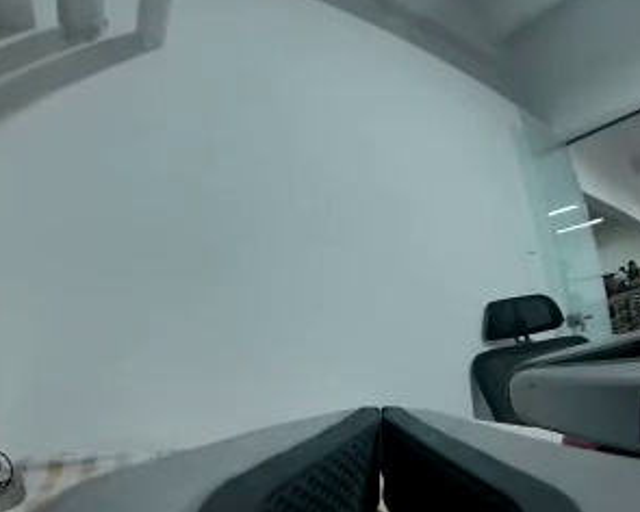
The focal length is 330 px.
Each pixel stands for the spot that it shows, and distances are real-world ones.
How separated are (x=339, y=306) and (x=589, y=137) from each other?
8.503 feet

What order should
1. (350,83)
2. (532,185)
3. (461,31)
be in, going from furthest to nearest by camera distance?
(461,31), (532,185), (350,83)

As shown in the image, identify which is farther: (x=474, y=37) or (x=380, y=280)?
(x=474, y=37)

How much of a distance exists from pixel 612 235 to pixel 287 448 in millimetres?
6084

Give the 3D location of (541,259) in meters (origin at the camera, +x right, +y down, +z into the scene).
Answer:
(1.232, 0.023, 1.569)

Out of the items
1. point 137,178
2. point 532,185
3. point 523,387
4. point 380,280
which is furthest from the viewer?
point 532,185

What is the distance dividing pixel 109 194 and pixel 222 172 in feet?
0.983

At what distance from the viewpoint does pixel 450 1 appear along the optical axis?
2051 mm

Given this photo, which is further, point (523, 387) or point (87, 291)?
point (87, 291)

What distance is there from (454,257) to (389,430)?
1260 mm

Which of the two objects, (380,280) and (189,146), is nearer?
(189,146)

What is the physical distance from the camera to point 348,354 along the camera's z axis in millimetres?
942

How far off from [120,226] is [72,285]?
0.176m

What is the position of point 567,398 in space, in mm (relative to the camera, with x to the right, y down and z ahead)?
(98, 59, 103)

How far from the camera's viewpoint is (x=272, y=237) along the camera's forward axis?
92.5 cm

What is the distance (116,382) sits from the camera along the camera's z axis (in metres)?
0.676

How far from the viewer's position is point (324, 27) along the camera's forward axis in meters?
1.222

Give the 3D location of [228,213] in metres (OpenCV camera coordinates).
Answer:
(-0.249, -0.114, 0.885)

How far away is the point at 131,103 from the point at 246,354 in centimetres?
75.3

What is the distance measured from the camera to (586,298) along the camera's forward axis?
5.497 ft

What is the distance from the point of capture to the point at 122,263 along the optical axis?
2.433ft

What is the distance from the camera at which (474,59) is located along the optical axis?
6.906 ft

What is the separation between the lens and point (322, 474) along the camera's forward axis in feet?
0.246
